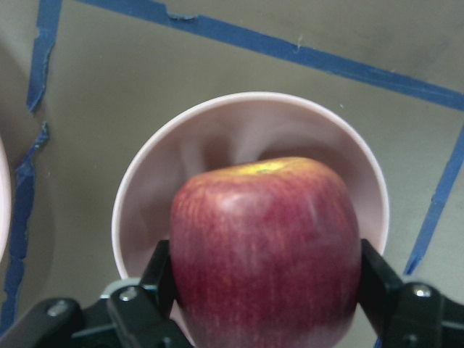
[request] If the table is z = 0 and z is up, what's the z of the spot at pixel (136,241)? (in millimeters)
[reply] 18 mm
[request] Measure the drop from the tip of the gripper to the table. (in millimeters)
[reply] 44 mm
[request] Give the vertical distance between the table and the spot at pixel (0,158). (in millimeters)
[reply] 27 mm
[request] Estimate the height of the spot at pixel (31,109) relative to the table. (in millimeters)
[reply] 0 mm
